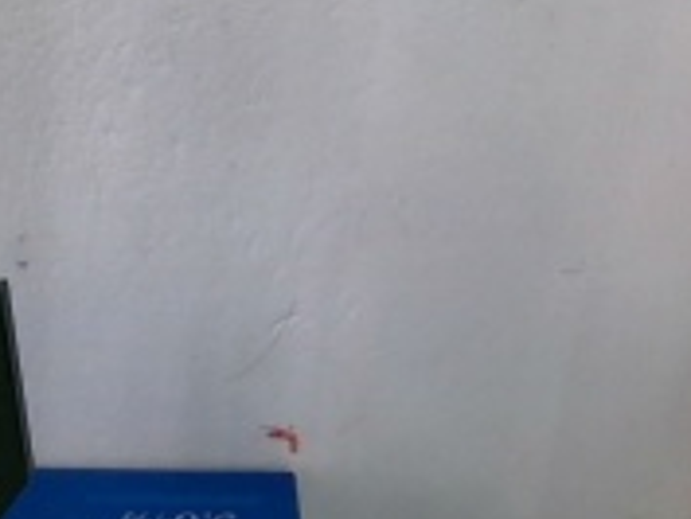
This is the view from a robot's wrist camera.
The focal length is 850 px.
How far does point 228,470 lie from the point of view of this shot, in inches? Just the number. 10.3
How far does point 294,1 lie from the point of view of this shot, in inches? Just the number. 8.8
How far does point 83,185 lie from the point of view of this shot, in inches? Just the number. 9.1
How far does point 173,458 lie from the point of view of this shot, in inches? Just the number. 10.2
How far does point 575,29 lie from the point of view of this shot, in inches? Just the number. 9.3
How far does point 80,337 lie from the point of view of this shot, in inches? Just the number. 9.6
